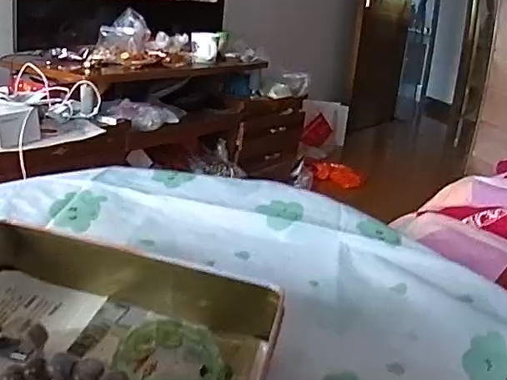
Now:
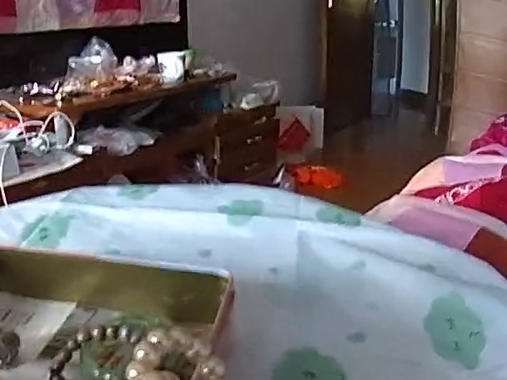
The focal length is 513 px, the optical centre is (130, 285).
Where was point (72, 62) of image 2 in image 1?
[104, 30]
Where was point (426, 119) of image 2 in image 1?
[447, 130]
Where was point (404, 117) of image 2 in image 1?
[426, 124]
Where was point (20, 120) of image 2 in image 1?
[45, 84]
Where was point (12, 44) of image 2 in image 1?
[44, 6]
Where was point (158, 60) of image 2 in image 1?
[191, 39]
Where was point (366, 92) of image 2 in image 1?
[392, 95]
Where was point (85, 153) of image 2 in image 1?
[108, 125]
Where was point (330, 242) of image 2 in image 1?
[371, 260]
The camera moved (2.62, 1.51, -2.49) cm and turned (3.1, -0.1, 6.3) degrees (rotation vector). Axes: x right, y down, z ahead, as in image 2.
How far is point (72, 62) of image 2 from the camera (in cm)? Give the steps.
Same point in image 1: (104, 30)
Lens distortion: too large to triangulate
Estimated depth ≈ 157.7 cm
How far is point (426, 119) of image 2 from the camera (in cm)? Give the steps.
Same point in image 1: (447, 130)
Lens distortion: too large to triangulate
Estimated depth ≈ 377.3 cm
